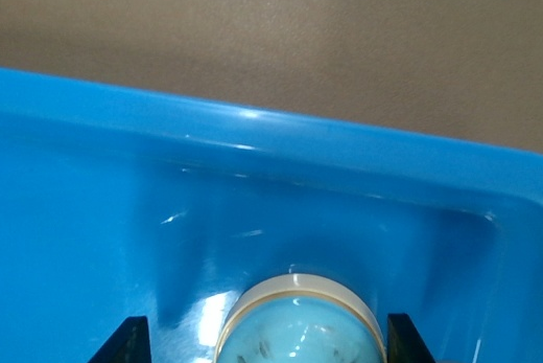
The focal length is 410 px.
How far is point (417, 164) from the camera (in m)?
0.12
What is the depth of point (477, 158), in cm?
11.9
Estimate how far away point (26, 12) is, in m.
0.15
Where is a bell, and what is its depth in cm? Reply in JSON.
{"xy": [302, 349], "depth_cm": 11.8}
